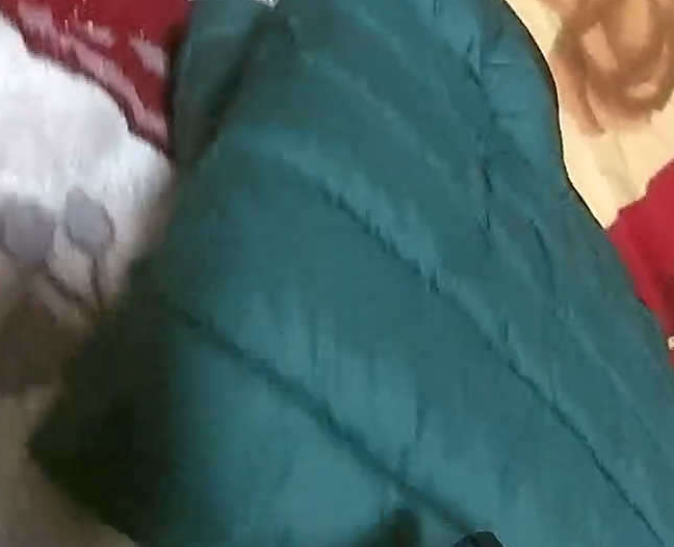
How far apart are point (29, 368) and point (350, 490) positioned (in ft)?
0.251

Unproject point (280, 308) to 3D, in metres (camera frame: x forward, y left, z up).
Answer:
(0.118, 0.010, -0.006)

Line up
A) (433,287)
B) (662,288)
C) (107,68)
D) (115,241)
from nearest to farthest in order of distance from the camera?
(433,287)
(115,241)
(107,68)
(662,288)

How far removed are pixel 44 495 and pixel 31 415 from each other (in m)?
0.019

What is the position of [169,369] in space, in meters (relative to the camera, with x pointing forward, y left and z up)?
(0.111, 0.030, -0.017)

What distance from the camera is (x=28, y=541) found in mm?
111

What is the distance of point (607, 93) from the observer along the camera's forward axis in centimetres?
38.0

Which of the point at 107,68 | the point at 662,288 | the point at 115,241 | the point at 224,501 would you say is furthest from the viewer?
the point at 662,288

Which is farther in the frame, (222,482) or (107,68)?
(107,68)

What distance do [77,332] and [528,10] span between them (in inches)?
12.62

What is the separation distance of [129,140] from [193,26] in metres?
0.070

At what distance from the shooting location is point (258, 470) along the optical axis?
0.110 m

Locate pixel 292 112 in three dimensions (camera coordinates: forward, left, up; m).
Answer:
(0.154, 0.010, 0.039)

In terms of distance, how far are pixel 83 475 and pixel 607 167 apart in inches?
14.97

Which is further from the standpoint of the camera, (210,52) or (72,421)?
(210,52)

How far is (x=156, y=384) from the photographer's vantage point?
110 millimetres

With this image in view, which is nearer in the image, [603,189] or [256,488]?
[256,488]

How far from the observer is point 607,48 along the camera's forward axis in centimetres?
37.1

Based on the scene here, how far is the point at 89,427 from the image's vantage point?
0.112 m

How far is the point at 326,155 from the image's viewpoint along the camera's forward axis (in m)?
0.148

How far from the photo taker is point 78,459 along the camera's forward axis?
111 mm

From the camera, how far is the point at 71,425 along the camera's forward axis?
113 millimetres

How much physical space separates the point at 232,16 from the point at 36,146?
10.5 cm
